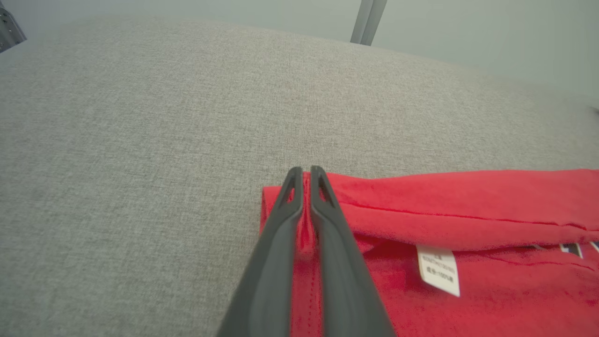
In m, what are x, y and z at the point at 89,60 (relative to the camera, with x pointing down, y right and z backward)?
(-0.101, -0.212, -0.218)

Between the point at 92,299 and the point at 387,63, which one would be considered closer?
the point at 92,299

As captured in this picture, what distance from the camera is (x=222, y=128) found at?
0.176 m

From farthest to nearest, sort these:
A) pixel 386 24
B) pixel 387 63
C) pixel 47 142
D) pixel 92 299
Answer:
1. pixel 386 24
2. pixel 387 63
3. pixel 47 142
4. pixel 92 299

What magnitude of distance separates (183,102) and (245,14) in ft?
1.807

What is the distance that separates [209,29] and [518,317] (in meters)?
0.400

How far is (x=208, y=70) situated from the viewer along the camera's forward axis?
0.227m

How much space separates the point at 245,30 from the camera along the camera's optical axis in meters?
0.320

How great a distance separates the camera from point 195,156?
156mm

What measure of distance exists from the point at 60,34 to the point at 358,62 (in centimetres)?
37.0

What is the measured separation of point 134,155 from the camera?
150 mm

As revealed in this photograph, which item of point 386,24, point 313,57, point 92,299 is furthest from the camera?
point 386,24

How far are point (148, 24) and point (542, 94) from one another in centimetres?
58.9

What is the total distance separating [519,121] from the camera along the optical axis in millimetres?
252

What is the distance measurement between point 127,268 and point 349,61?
0.298m

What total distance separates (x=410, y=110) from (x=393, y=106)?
17mm

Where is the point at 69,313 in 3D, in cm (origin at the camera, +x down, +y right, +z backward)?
(7.1, -10.6, -9.6)

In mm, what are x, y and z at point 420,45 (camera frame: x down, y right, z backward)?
(-352, 369, -686)

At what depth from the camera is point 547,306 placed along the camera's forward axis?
0.119 metres

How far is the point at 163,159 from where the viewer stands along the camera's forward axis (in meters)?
0.151

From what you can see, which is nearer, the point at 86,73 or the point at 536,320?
the point at 536,320

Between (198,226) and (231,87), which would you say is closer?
(198,226)

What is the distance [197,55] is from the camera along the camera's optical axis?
245 millimetres
